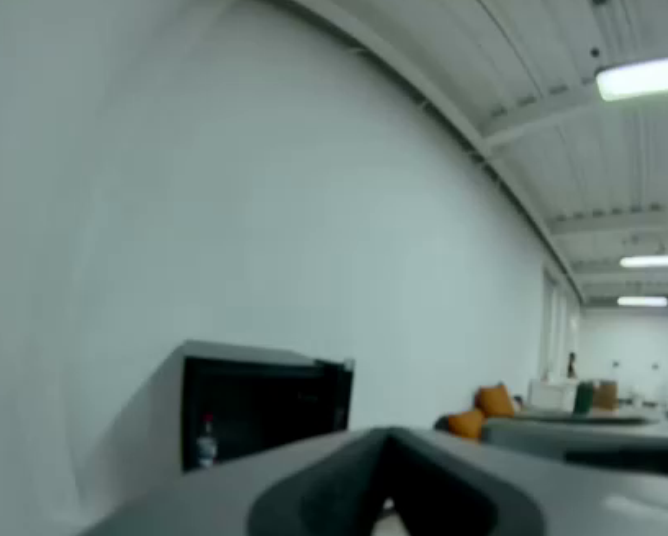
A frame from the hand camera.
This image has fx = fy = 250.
pixel (441, 369) vs pixel (557, 366) nearer camera = Pixel (441, 369)
pixel (470, 225) vs pixel (372, 187) nearer camera = Pixel (372, 187)
range to pixel (506, 367) = 1.84 m
pixel (496, 248) depth estimate = 1.88 m
lens-to-pixel (554, 197) distance = 2.08 m
true distance pixel (557, 366) to pixel (496, 248) = 3.43 m
